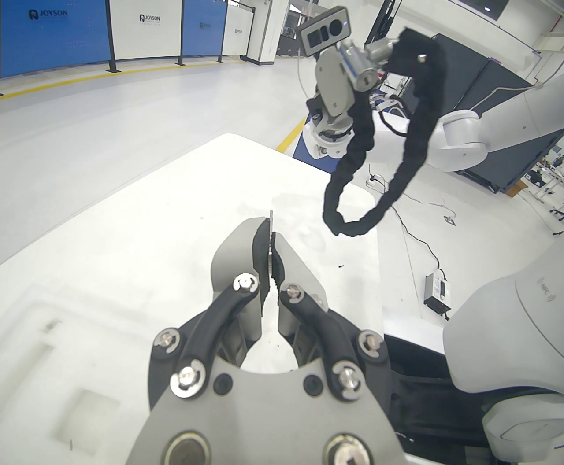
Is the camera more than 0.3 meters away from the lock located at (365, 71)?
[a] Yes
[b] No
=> b
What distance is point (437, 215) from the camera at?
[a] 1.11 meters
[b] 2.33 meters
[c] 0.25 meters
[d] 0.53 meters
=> b
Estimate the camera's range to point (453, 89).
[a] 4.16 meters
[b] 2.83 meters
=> b
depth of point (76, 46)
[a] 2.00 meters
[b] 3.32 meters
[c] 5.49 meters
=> a
